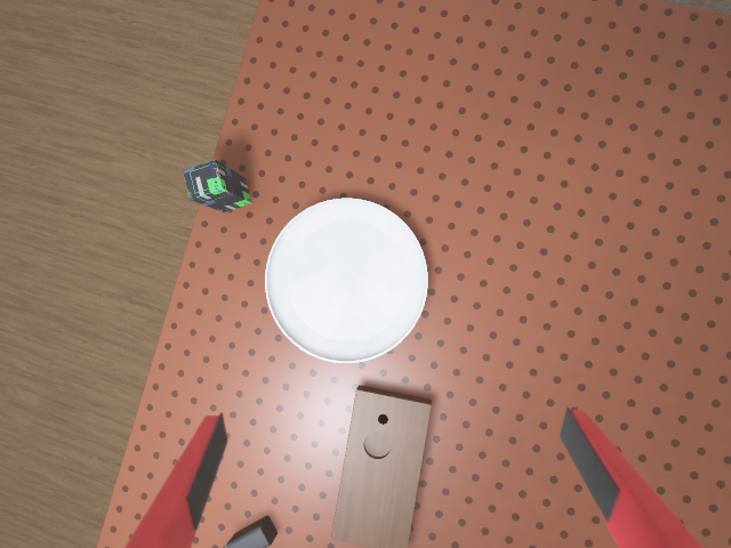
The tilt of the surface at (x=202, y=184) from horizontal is 0 deg.
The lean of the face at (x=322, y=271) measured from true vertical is 90 deg.
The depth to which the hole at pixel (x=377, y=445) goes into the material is 0.6 cm.
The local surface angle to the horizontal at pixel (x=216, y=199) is 90 deg.
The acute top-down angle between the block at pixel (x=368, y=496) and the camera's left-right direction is 80 deg.
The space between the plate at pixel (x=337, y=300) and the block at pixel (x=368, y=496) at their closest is 2.7 cm.
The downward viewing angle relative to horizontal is 82 deg.
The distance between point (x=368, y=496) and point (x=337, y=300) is 20.6 cm.
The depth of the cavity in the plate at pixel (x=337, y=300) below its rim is 1.4 cm.
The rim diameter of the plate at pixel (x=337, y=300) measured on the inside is 17.3 cm.
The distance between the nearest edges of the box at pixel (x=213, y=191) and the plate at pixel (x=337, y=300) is 5.4 cm.
